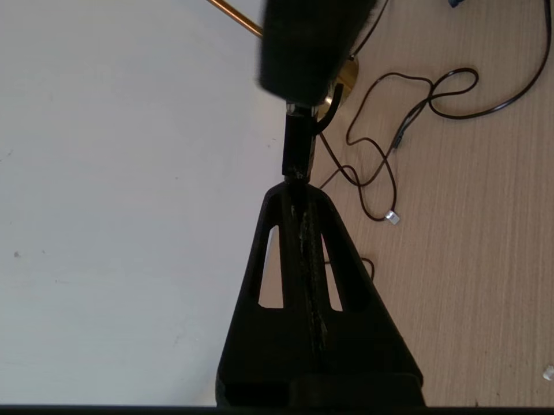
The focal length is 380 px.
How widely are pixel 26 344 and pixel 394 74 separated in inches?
23.03

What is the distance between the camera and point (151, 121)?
505mm

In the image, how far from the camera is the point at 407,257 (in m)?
0.433

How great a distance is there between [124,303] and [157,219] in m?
0.116

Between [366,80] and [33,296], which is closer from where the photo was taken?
[33,296]

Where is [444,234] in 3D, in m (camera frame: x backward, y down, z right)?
(-0.411, 0.030, 0.181)

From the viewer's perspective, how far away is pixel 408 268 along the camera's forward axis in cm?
42.7

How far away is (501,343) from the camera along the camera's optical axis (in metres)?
0.336

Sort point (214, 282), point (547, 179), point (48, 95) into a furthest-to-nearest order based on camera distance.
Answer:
point (214, 282)
point (48, 95)
point (547, 179)

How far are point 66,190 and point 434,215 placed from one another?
427 millimetres

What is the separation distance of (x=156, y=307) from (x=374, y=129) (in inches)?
15.42

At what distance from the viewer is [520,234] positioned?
0.356m

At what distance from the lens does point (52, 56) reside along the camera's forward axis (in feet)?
1.422

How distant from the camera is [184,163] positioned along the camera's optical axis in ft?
1.746

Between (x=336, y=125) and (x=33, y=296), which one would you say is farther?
(x=336, y=125)

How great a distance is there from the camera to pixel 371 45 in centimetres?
61.0

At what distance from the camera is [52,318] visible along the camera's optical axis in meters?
0.415

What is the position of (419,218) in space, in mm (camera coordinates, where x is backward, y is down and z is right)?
(-440, 12, 165)

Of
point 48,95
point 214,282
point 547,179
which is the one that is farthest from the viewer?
point 214,282

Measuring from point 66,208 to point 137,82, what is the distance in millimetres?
191

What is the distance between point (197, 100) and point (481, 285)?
0.434 metres

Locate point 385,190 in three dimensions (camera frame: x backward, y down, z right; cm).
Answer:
(-49.1, -2.2, 13.9)

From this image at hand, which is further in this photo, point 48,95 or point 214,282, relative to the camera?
point 214,282
